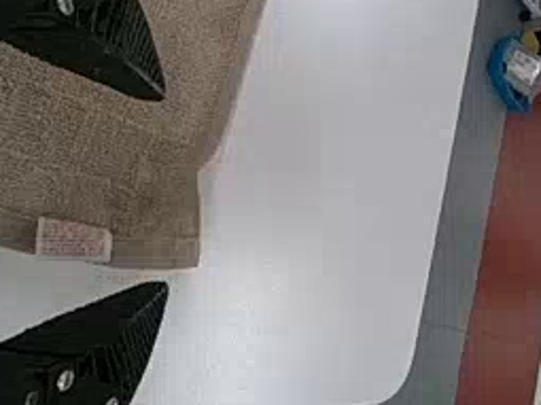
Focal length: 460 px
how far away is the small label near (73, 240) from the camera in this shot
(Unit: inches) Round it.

8

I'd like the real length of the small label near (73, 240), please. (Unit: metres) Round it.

0.03

